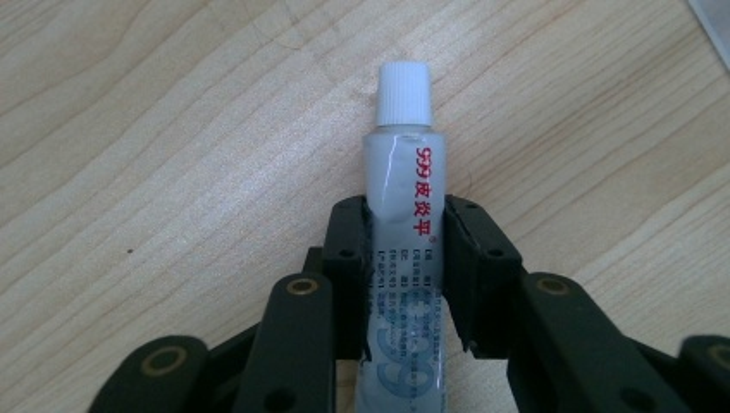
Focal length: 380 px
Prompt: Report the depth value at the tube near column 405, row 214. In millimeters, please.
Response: 86 mm

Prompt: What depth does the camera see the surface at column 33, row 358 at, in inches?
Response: 4.5 in

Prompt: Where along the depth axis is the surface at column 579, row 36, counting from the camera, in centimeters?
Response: 11.2 cm

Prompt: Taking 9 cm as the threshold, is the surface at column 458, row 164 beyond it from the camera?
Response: Yes

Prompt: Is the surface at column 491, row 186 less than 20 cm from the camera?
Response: Yes

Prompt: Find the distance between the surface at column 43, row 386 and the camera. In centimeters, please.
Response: 11.4 cm

